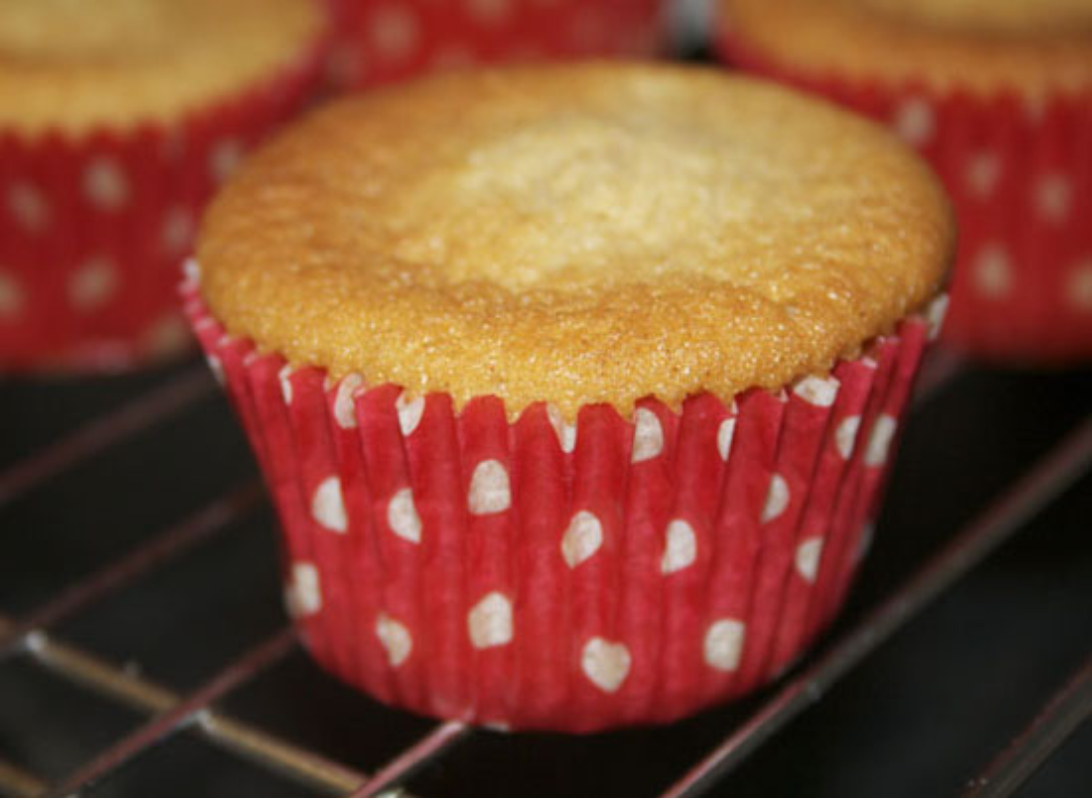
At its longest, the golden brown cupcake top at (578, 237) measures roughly 7 cm.
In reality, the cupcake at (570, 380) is 6 cm wide.
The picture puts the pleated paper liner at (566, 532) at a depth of 23 cm.
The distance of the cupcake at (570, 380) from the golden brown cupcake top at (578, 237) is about 2 cm.
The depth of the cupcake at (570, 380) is 22 cm.
